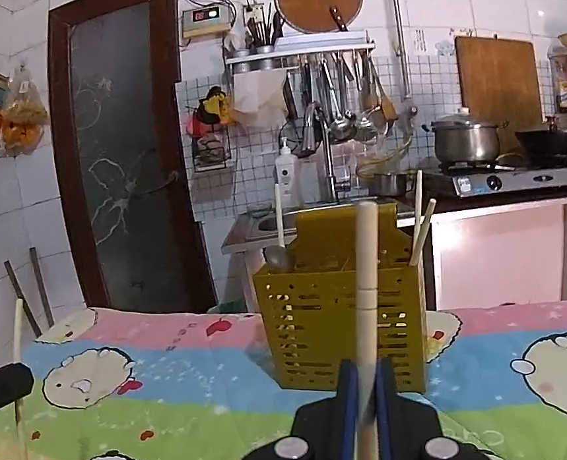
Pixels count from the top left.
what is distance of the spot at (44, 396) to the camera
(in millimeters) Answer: The spot at (44, 396) sits about 423 mm away.
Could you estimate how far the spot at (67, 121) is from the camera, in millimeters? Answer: About 1637 mm.
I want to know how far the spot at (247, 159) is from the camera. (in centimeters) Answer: Close to 167.7 cm.
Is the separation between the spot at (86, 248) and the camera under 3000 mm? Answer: yep
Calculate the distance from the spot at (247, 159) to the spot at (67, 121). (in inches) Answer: They're about 34.6 in apart.
